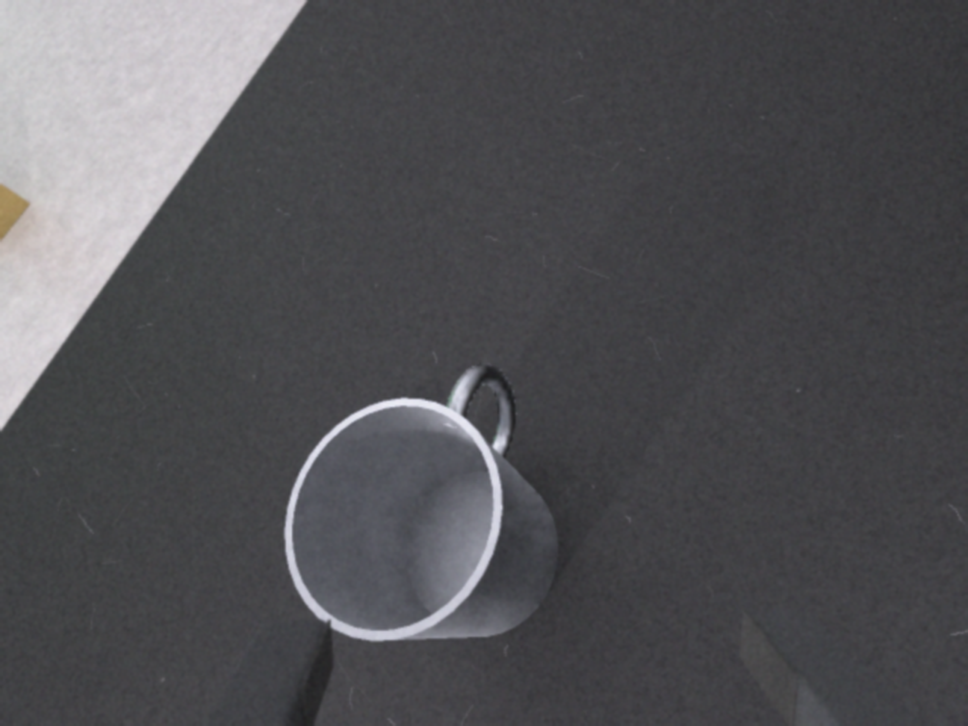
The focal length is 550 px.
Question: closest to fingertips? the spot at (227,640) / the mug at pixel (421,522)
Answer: The mug at pixel (421,522).

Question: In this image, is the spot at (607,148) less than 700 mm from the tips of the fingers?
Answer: Yes.

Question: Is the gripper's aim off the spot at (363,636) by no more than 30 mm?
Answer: No.

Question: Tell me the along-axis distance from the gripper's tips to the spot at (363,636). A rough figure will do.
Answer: Around 83 mm.

